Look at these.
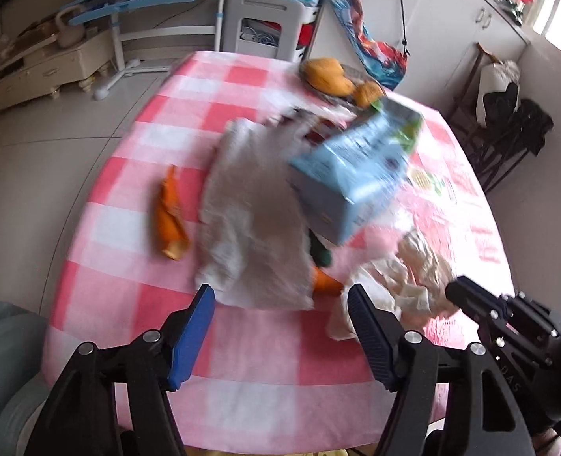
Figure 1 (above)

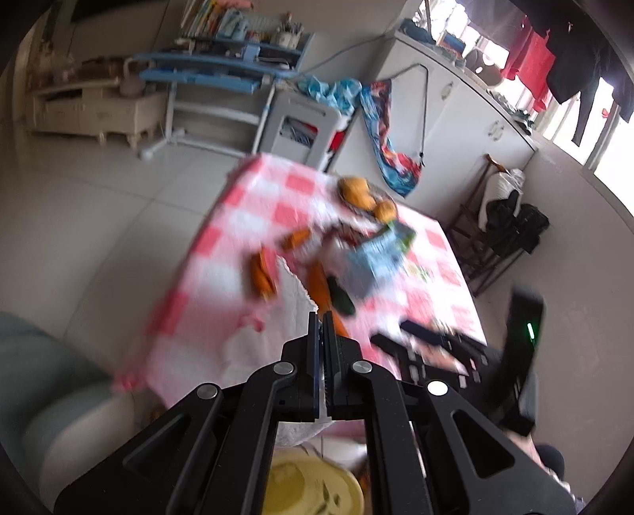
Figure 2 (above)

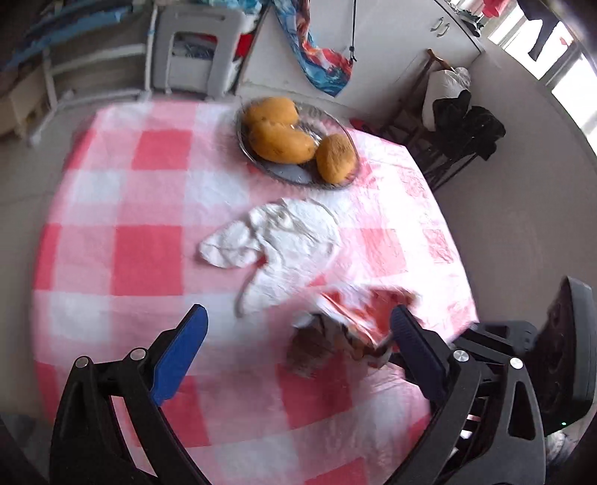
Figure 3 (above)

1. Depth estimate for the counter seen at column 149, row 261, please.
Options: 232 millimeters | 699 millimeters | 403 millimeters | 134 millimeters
134 millimeters
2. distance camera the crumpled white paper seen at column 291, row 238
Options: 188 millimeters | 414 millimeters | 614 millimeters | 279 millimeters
188 millimeters
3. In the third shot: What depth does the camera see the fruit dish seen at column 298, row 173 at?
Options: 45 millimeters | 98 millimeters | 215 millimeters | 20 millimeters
215 millimeters
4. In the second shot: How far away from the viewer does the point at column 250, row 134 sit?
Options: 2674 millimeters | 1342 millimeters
1342 millimeters
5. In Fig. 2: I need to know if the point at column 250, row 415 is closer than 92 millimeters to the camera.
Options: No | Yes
Yes
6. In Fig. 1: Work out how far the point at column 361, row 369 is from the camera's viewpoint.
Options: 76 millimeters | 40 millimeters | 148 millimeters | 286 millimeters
148 millimeters
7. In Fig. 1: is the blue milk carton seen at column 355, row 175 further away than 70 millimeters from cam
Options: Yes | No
Yes
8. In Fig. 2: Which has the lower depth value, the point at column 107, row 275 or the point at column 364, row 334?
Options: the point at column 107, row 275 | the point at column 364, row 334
the point at column 364, row 334
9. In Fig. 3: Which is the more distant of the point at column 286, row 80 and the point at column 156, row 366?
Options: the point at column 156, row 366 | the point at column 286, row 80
the point at column 286, row 80
